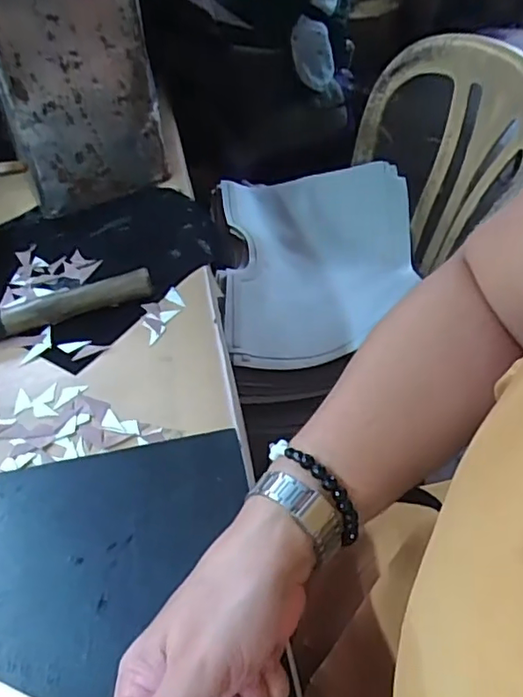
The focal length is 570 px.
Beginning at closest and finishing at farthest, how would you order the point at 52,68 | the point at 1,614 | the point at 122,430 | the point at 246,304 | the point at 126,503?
1. the point at 1,614
2. the point at 126,503
3. the point at 122,430
4. the point at 52,68
5. the point at 246,304

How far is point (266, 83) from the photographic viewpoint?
1015 mm

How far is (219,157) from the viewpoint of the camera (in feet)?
3.669

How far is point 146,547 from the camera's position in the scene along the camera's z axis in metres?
0.332

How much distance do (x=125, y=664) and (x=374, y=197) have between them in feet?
2.914

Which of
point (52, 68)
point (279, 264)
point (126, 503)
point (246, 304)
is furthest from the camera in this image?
point (279, 264)

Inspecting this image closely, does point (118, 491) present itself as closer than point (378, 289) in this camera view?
Yes

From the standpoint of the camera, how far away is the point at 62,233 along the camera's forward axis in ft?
1.993

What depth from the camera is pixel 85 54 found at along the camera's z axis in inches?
22.24

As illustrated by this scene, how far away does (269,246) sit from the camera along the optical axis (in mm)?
976

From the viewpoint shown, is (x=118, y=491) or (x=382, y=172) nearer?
(x=118, y=491)

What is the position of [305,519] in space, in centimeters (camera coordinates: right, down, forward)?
(2.0, 7.8, 25.8)

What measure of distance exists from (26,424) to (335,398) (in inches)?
10.30

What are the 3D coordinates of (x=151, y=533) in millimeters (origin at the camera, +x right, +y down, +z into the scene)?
(-67, 113, 337)

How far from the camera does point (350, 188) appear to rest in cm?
100.8

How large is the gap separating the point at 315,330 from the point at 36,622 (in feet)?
1.988

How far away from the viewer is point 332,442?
11.01 inches

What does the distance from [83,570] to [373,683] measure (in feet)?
0.647

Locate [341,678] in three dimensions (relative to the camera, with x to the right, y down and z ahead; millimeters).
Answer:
(53, 219, 367)

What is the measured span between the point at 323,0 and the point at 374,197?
445 millimetres

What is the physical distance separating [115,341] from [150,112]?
0.278m

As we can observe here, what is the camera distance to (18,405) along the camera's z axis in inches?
17.67

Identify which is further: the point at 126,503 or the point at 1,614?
the point at 126,503
